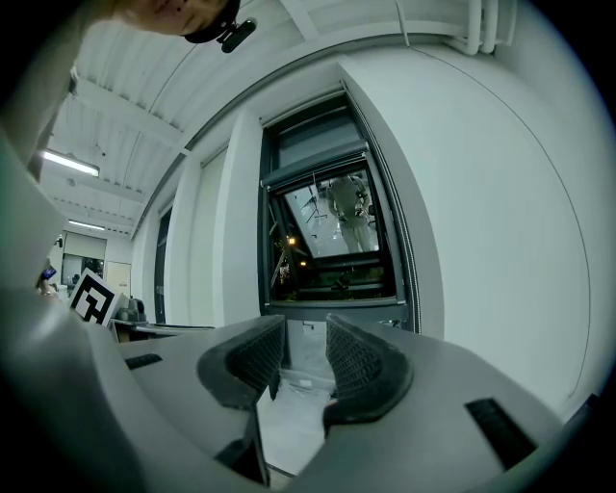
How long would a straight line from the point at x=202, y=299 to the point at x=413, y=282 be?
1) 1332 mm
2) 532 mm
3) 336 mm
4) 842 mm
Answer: 1
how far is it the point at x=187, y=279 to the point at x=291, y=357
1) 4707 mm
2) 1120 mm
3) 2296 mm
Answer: 2
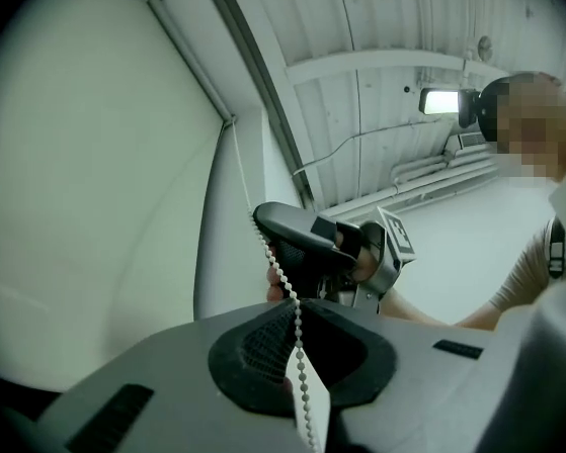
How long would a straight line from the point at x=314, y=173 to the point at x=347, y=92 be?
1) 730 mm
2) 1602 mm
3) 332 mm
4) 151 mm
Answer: 1
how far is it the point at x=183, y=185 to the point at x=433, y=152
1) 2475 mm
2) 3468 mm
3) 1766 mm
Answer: 1
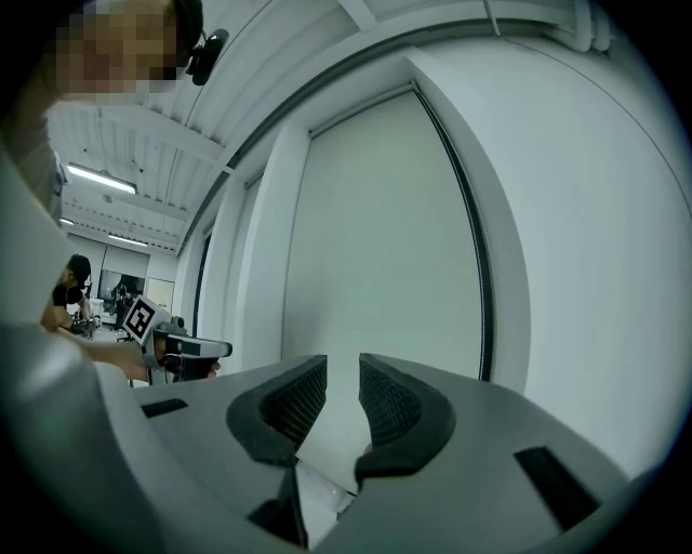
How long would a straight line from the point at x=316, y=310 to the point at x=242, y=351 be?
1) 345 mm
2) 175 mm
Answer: 1
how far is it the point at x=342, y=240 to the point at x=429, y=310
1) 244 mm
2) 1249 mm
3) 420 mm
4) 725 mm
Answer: 3
